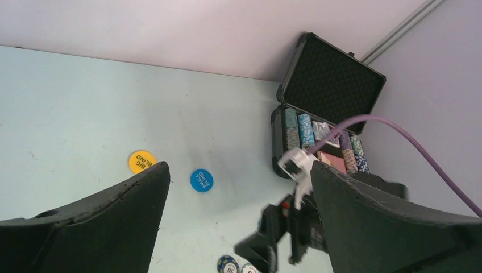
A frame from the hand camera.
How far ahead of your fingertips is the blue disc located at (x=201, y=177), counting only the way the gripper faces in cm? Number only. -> 18.3
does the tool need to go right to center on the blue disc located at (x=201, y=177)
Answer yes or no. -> no
